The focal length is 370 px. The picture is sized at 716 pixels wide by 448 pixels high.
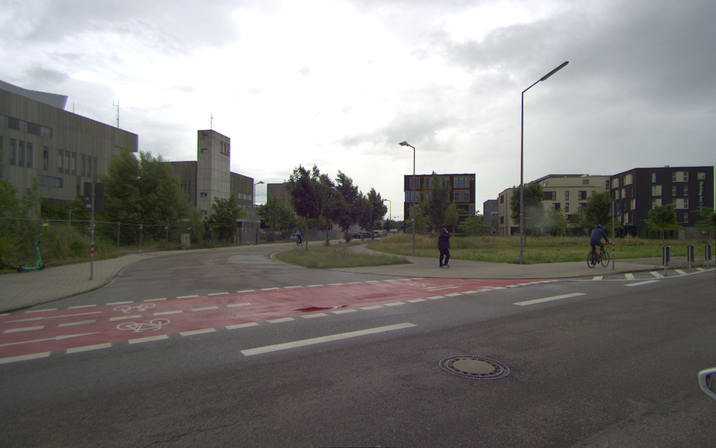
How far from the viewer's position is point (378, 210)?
6747 cm

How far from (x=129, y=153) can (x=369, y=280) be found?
30183mm

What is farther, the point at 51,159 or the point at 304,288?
the point at 51,159

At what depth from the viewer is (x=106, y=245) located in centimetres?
2240

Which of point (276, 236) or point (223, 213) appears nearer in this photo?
point (223, 213)

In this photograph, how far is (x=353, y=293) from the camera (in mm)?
8903

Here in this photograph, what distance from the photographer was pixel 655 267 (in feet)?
54.2

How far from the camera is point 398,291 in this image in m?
9.36

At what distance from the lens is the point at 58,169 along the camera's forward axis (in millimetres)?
69247

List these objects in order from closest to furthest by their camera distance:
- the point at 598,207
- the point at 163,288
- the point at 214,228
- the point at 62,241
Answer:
1. the point at 163,288
2. the point at 62,241
3. the point at 214,228
4. the point at 598,207

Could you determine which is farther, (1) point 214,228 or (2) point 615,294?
(1) point 214,228

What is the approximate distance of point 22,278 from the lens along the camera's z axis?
11.7m

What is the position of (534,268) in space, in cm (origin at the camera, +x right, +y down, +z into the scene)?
(731, 167, 1541)

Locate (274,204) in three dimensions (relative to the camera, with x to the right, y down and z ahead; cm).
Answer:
(-1239, -313, 5256)

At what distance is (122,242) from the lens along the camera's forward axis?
98.0ft

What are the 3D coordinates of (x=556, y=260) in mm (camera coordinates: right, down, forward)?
(10134, 1653, 19039)

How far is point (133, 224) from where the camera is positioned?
3120 cm

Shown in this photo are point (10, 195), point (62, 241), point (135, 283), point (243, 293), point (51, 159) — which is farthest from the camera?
point (51, 159)

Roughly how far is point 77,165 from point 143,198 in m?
55.7

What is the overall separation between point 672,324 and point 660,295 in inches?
139

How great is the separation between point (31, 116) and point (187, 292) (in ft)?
260

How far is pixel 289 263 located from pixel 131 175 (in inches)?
876

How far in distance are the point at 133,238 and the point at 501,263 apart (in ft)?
99.9
